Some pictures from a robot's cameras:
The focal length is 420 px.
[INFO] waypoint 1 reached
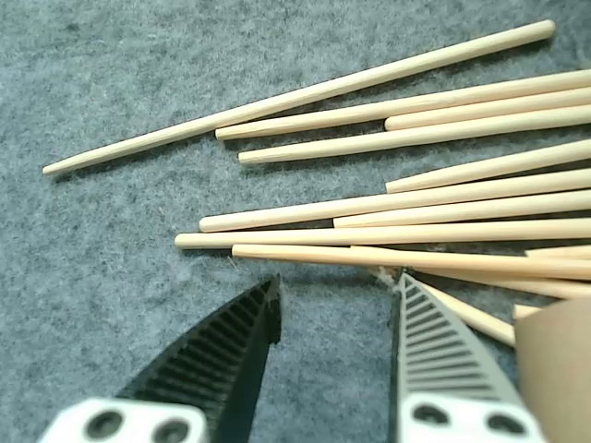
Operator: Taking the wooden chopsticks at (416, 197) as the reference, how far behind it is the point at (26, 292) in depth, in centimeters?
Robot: 3.4 cm
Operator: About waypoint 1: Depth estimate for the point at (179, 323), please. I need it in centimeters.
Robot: 15.0 cm
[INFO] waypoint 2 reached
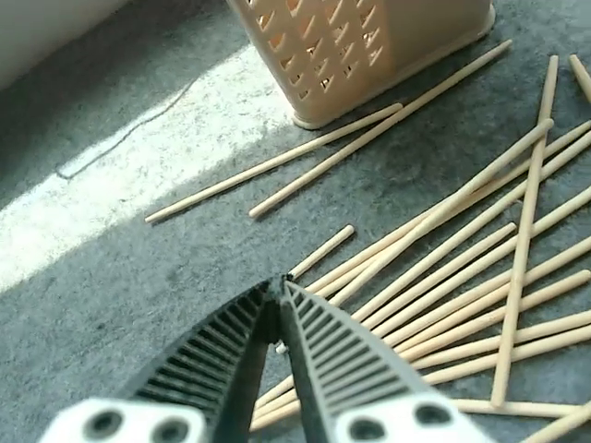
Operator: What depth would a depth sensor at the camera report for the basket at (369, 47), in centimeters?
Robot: 23.6 cm
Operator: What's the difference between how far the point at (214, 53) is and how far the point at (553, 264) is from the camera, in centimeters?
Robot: 13.1 cm
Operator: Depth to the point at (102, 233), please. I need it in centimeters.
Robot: 31.5 cm
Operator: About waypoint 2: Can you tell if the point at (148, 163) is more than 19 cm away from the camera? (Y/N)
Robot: Y
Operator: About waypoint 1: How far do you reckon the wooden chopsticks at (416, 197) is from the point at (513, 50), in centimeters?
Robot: 5.9 cm
